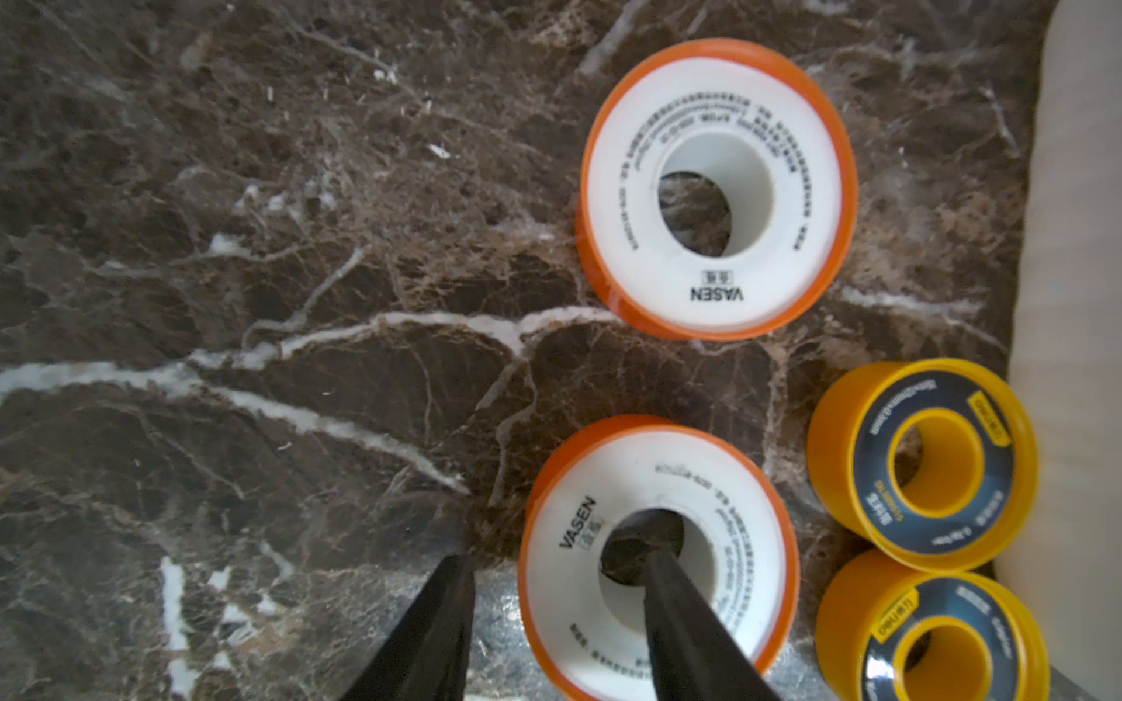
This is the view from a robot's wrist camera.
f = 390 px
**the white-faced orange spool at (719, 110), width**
7.2 centimetres.

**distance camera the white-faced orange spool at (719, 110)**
10.2 centimetres.

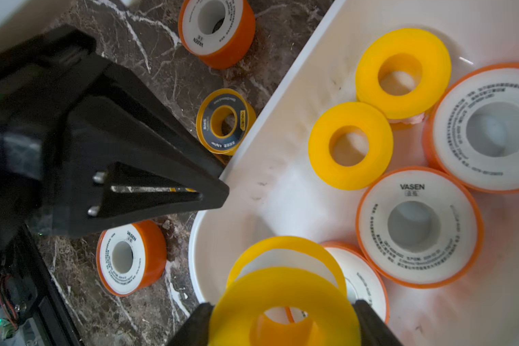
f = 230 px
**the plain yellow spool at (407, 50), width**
5.6 centimetres.

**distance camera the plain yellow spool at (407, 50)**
15.3 centimetres.

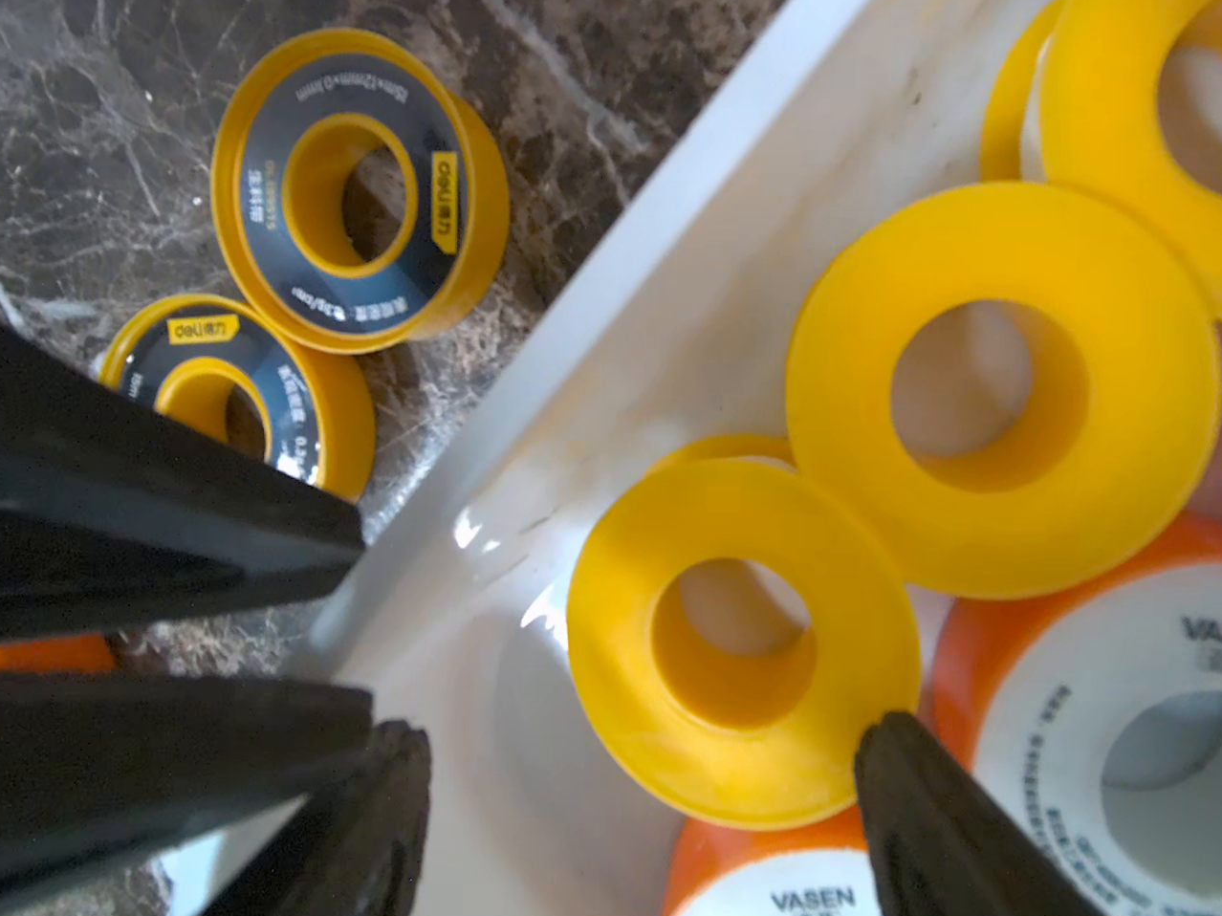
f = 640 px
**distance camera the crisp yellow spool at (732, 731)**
10.5 centimetres.

